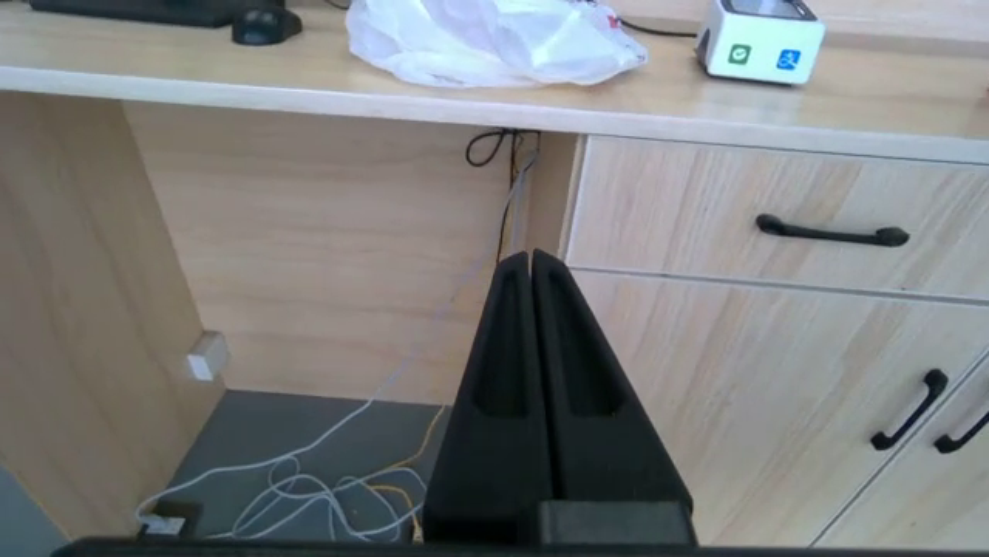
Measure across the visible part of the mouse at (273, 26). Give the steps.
Physical span ≈ 7.7 cm
Edge pixels: (232, 26), (302, 26)
Apparent span = 302 − 232 = 70 px
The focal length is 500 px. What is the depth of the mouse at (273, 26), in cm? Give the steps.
Distance = focal length × physical span ÷ apparent span = 500 × 7.7 ÷ 70 = 55.0 cm
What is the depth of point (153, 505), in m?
1.081
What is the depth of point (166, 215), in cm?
100.8
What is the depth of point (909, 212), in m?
0.435
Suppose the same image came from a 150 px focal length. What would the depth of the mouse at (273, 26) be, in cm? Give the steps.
Distance = focal length × physical span ÷ apparent span = 150 × 7.7 ÷ 70 = 16.5 cm
